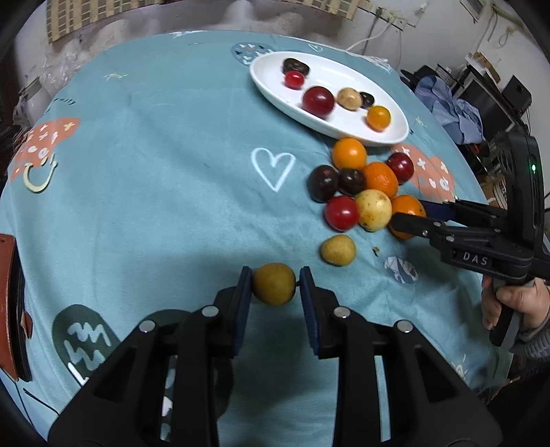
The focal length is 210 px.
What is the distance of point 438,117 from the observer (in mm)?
712

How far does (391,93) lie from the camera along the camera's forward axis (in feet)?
1.21

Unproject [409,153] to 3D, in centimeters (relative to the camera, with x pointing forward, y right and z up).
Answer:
(27.4, 21.3, 10.4)

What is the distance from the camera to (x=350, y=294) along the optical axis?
0.16 m

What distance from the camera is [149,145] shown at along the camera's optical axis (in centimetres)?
17.7

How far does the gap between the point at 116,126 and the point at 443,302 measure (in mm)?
430

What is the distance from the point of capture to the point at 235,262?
152mm

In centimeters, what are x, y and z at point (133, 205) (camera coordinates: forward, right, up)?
(15.0, -11.9, 1.1)

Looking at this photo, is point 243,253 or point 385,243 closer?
point 243,253

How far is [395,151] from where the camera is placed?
266 millimetres

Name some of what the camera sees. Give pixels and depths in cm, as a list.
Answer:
- teal printed cloth [155, 172]: 16.7 cm
- small yellow-brown fruit [274, 284]: 11.2 cm

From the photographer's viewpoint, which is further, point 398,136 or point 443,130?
point 443,130

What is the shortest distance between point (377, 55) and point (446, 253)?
1290 mm

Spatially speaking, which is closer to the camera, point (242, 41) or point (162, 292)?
point (162, 292)

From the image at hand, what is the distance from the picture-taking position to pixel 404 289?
16.8cm

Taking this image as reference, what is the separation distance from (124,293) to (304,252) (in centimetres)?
14.5

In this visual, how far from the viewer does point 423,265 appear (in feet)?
0.61

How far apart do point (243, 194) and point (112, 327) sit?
15.4cm
